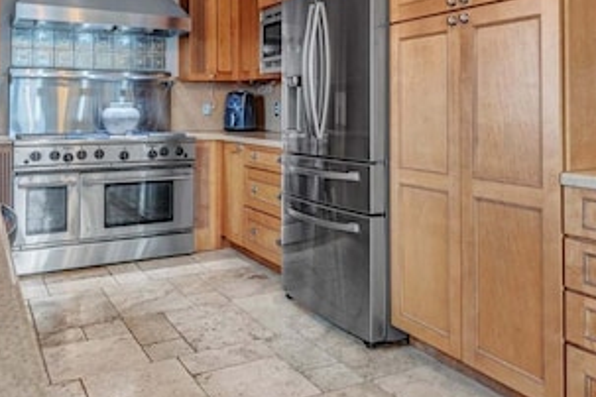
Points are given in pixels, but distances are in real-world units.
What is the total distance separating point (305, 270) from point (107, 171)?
173 cm

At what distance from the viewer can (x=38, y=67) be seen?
4.56 meters

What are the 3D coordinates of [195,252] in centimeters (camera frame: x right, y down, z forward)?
(-76, 38, 457)

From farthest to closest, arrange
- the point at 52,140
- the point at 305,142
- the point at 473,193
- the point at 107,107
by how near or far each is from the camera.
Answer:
1. the point at 107,107
2. the point at 52,140
3. the point at 305,142
4. the point at 473,193

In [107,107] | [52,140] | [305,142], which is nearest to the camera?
[305,142]

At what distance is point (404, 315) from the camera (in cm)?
275

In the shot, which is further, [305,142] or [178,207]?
[178,207]

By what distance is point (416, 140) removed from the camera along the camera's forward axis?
2571 mm

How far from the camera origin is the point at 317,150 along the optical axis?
3.06 metres

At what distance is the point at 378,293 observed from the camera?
2.81m

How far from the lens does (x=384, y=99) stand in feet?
8.84

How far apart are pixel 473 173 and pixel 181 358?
4.86 feet

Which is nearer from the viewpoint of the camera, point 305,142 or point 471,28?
point 471,28

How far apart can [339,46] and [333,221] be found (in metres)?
0.87

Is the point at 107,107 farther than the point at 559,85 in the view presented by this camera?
Yes

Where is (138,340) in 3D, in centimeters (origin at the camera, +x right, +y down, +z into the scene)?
(-74, 65, 293)

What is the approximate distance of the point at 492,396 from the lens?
237 centimetres

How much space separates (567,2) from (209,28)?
346 centimetres

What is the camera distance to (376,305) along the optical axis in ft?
9.21

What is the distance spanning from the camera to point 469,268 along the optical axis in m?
2.36

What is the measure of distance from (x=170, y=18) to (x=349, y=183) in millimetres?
2393

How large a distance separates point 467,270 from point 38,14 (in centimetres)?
336

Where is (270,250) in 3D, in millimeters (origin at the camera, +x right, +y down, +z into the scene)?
(-178, 325, 4024)
